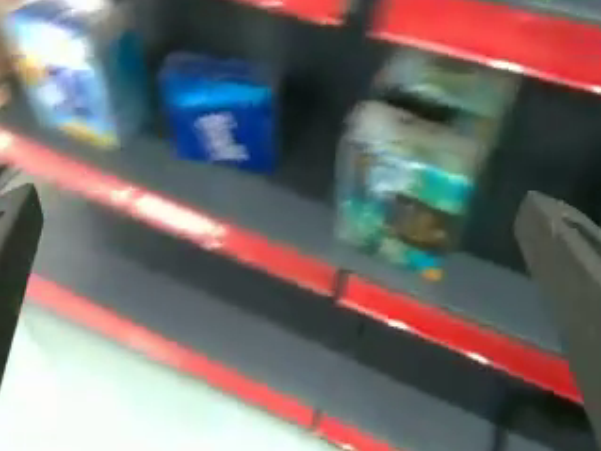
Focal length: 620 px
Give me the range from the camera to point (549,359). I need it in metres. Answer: 0.707 m
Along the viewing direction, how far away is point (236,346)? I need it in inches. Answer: 42.9 in
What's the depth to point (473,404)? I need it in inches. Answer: 40.9 in
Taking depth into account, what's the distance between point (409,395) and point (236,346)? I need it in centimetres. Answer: 30.2 cm
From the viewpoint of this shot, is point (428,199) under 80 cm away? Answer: yep
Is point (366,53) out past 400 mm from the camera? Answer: yep
